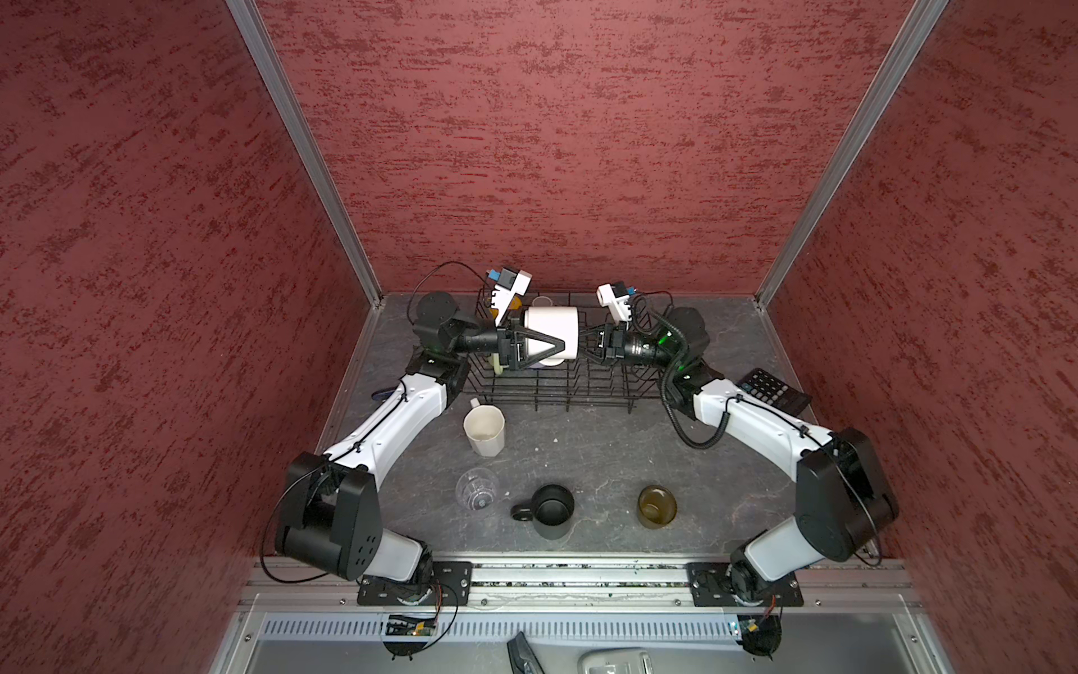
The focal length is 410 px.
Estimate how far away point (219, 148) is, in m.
0.684
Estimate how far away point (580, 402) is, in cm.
100.5
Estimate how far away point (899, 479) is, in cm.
79.4
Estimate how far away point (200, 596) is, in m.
0.650
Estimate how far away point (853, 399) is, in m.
0.909
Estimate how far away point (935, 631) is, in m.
0.718
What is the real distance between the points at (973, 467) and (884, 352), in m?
0.245
